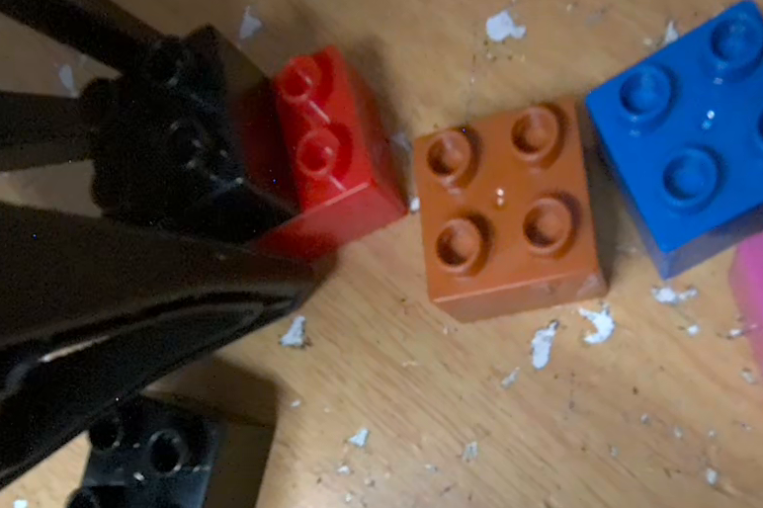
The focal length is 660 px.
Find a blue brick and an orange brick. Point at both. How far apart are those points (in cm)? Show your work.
Blue brick: pixel (719, 134), depth: about 11.1 cm
Orange brick: pixel (507, 225), depth: about 12.0 cm
Difference in the image plane: about 3.6 cm
Depth difference = 12.0 - 11.1 = 0.9 cm
Straight-line distance = sqrt(difference in the image plane^2 + depth difference^2) = sqrt(3.6^2 + 0.9^2) = 3.7 cm
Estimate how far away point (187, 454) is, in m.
0.130
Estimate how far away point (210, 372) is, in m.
0.158
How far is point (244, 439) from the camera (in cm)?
14.1
